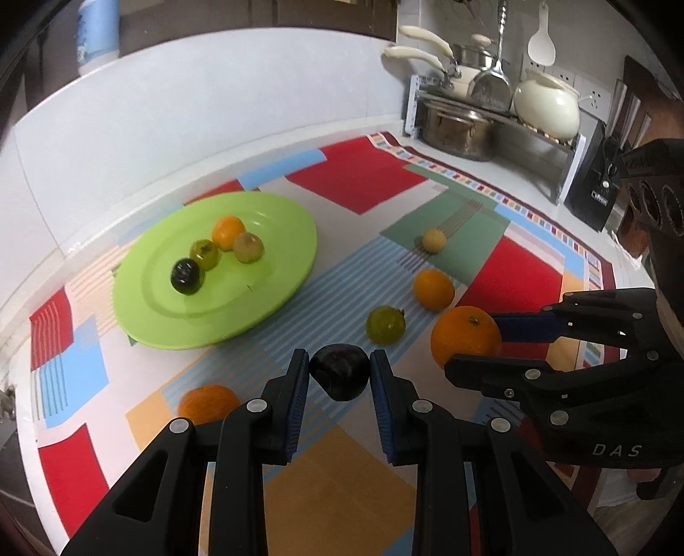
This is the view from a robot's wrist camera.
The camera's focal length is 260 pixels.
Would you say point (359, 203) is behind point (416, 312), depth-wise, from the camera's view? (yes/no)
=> Yes.
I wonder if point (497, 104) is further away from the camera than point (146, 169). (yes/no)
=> Yes.
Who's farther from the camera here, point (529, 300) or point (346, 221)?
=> Point (346, 221).
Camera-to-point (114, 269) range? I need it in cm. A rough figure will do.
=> 23 cm.
